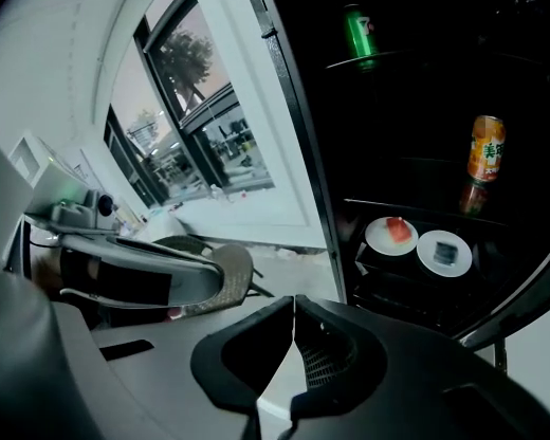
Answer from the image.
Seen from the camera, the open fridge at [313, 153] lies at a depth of 21.4 centimeters.
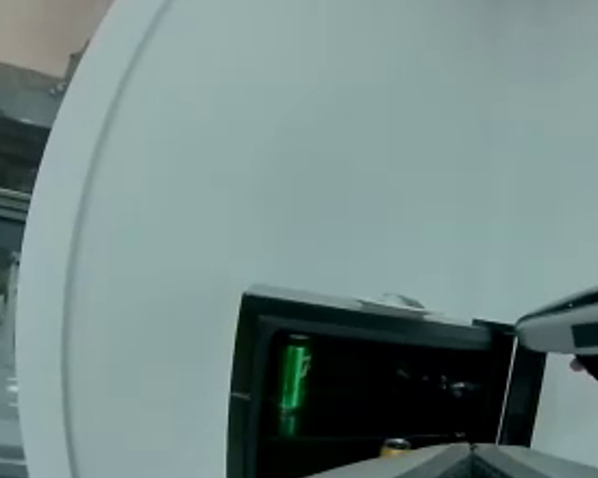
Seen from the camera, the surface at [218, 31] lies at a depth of 72.7 centimeters.
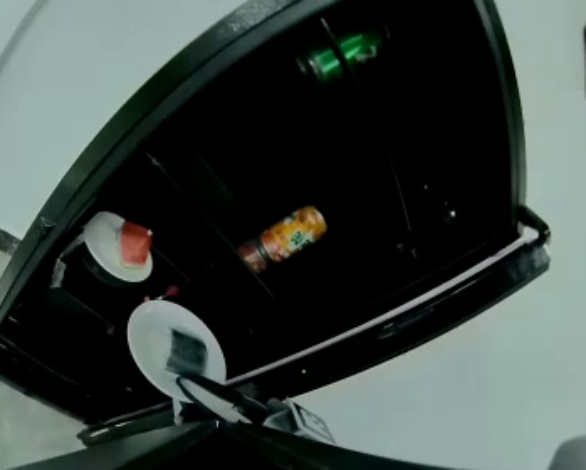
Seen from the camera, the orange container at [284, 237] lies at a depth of 44.3 centimeters.
